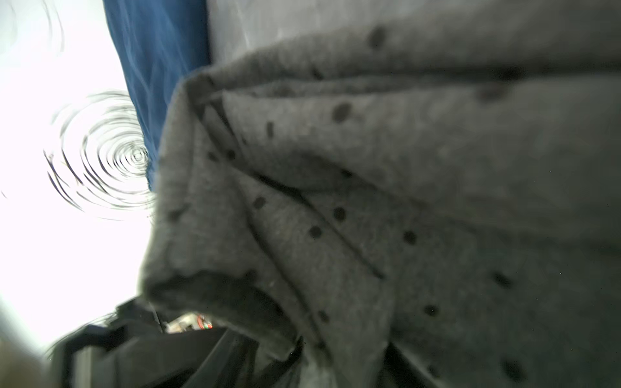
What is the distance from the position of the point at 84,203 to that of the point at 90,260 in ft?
0.497

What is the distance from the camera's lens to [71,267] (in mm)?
569

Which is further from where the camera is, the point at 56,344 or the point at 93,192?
the point at 93,192

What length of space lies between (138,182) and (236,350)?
0.712 metres

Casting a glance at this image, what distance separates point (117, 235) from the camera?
61.7 cm

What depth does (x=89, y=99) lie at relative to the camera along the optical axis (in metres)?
0.521

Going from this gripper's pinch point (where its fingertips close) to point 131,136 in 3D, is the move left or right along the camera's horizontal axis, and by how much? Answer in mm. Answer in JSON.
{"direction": "left", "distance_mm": 470}

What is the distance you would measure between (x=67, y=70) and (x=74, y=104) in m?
0.067

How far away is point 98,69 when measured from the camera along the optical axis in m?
0.513

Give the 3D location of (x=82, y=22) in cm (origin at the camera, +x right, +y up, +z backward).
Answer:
(-48.5, 34.7, -47.3)

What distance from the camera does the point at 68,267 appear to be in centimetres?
56.4

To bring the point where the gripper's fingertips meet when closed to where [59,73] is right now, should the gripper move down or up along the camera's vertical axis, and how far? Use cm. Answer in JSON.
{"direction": "up", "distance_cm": 29.8}

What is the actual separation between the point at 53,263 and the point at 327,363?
0.806 m

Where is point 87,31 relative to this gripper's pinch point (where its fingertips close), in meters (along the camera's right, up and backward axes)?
(-0.483, 0.387, -0.386)

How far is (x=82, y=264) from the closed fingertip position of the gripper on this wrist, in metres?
0.781

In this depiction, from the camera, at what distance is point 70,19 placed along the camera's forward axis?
462 millimetres

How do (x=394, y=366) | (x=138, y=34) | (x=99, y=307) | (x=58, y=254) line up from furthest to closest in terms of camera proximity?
(x=99, y=307), (x=58, y=254), (x=138, y=34), (x=394, y=366)

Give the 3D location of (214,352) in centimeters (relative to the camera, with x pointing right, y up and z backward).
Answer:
(-3.3, -5.4, -7.8)

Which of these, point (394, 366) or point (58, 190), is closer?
point (394, 366)

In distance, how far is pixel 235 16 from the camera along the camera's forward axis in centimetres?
10.9

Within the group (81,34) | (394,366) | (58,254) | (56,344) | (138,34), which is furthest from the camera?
(58,254)

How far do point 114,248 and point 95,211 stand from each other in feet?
0.360

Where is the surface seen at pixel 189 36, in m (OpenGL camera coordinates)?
(-0.072, 0.092, -0.137)

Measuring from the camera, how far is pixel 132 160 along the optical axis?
601mm

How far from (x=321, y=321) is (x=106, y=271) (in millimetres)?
812

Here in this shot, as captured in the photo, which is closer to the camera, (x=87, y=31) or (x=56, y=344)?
(x=56, y=344)

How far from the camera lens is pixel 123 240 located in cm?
62.8
